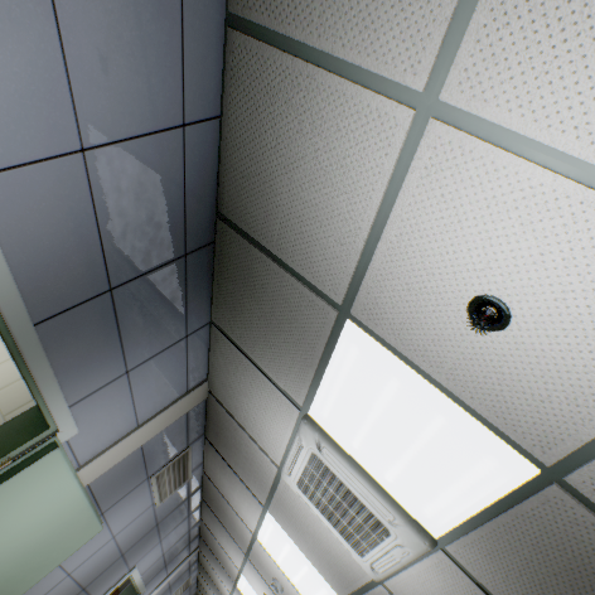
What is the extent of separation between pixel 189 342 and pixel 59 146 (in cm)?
186

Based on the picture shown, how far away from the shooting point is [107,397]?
271 centimetres

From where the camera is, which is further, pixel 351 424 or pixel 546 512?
pixel 351 424

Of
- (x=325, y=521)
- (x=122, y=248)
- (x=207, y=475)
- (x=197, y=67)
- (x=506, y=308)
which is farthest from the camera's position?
(x=207, y=475)

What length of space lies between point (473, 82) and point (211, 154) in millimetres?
1328

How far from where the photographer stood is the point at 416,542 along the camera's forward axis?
2.38 m

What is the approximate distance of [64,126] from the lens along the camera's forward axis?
1.43 meters

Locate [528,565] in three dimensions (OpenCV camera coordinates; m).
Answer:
(1.01, 1.17, 1.92)

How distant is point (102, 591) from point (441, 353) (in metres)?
5.93

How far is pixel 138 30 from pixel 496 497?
7.87 ft

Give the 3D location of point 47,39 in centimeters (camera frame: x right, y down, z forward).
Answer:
(-82, -85, 123)

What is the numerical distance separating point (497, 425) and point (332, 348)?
0.83 metres

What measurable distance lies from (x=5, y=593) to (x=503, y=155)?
4059mm

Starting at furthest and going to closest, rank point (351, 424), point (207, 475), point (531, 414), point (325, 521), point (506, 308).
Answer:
1. point (207, 475)
2. point (325, 521)
3. point (351, 424)
4. point (531, 414)
5. point (506, 308)

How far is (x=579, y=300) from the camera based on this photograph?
1253mm

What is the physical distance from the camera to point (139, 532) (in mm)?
4907

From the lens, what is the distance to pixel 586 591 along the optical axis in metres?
1.76

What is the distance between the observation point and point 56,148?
1456 millimetres

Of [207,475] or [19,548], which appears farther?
[207,475]

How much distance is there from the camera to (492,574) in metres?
2.12

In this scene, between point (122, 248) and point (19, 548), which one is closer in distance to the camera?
point (122, 248)

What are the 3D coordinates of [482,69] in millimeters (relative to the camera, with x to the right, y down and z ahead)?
(509, -635, 1128)

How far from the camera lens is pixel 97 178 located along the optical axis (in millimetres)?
1662
